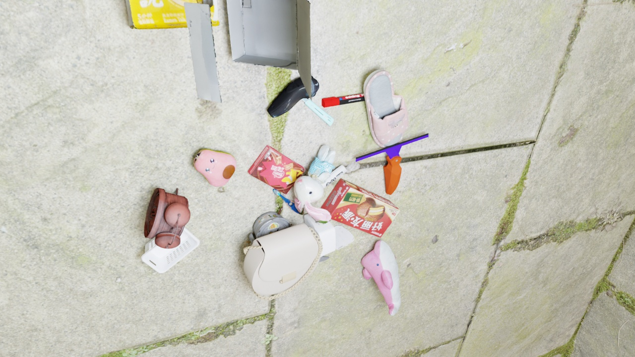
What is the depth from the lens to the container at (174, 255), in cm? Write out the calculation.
Edge pixels: (147, 264), (189, 231)
True span across the view ≈ 13.6 cm
Span in the image = sqrt((189 - 147)^2 + (264 - 231)^2) = 53 px
Focal length ≈ 460 px
Distance = focal length * true span / span in the image = 460 * 13.6 / 53 = 118.0 cm
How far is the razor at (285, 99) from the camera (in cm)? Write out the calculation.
Edge pixels: (267, 111), (304, 86)
True span across the view ≈ 10.8 cm
Span in the image = sqrt((304 - 267)^2 + (111 - 86)^2) = 45 px
Distance = focal length * true span / span in the image = 460 * 10.8 / 45 = 110.4 cm
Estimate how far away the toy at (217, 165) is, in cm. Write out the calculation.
Edge pixels: (193, 164), (236, 164)
True span across the view ≈ 10.5 cm
Span in the image = 236 - 193 = 43 px
Distance = focal length * true span / span in the image = 460 * 10.5 / 43 = 112.3 cm
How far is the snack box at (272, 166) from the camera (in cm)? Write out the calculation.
Edge pixels: (256, 158), (294, 182)
True span across the view ≈ 11.8 cm
Span in the image = sqrt((294 - 256)^2 + (182 - 158)^2) = 45 px
Distance = focal length * true span / span in the image = 460 * 11.8 / 45 = 120.6 cm
